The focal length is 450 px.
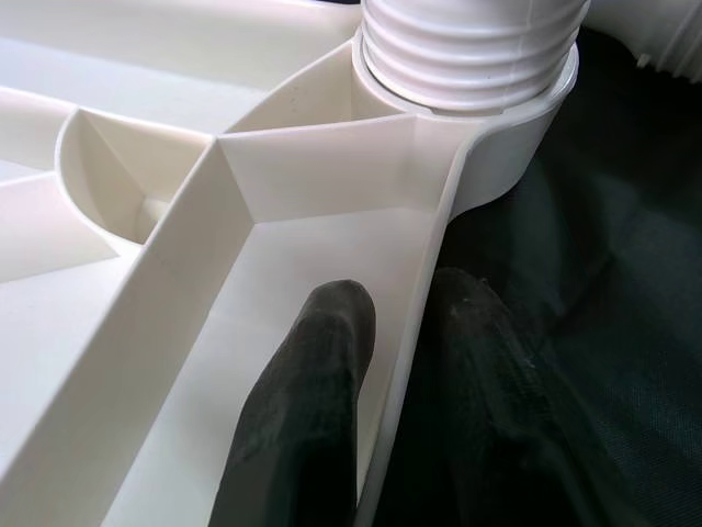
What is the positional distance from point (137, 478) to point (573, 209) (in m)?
0.141

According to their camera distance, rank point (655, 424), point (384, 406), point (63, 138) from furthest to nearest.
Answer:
1. point (63, 138)
2. point (655, 424)
3. point (384, 406)

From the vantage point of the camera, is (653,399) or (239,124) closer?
(653,399)

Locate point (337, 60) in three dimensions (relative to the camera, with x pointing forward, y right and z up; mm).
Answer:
(149, -6, 69)

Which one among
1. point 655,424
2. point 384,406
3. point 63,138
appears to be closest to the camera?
point 384,406

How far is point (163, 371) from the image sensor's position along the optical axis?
0.388 feet

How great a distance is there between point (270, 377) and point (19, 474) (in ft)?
0.183

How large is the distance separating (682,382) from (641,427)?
18 mm

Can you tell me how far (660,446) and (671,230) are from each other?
0.066 m

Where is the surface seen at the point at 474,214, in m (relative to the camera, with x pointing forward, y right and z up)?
(0.135, 0.036, 0.016)

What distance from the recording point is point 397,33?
10.6 centimetres

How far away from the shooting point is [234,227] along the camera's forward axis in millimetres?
141

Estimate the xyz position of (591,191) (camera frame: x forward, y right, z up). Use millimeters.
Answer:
(139, 74, 23)

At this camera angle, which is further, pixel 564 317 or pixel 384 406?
pixel 564 317

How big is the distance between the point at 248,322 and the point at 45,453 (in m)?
0.056

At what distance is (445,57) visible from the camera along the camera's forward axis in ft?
0.347

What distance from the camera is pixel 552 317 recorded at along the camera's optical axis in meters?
0.119

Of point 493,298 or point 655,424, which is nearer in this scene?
point 493,298

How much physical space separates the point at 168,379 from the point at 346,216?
0.072m

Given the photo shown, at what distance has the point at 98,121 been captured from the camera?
0.460 ft

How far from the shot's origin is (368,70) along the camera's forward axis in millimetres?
129

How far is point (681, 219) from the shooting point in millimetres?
134

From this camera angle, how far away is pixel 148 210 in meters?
0.154
